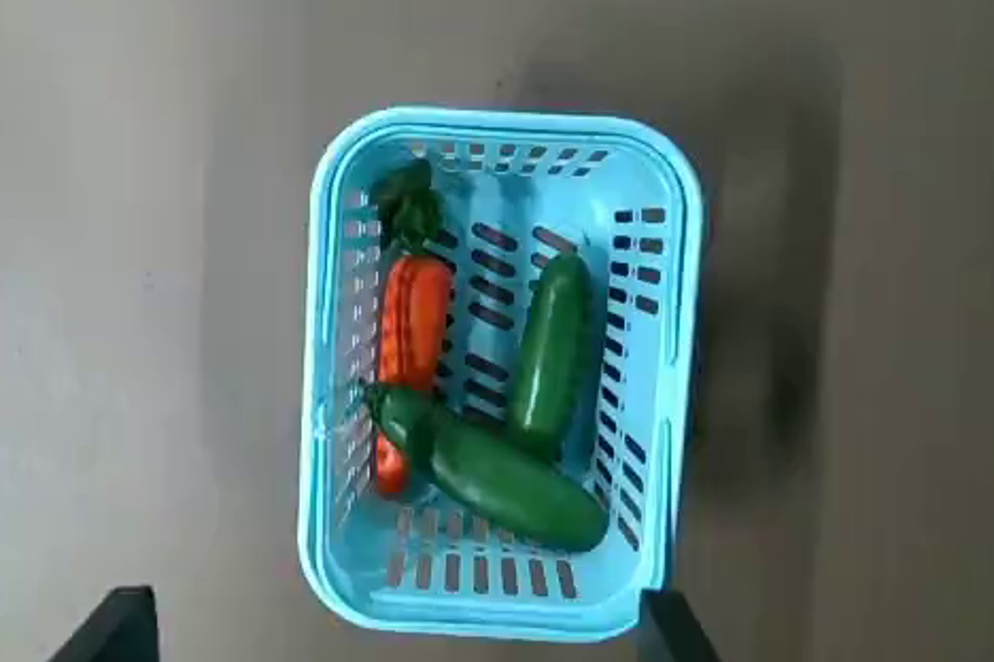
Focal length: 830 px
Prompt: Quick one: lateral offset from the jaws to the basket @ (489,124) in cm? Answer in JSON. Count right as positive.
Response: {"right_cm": 2.8}

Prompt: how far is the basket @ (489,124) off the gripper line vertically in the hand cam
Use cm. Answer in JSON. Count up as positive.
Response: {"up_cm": 11.7}

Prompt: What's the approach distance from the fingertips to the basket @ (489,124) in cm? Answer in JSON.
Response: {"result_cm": 27.1}

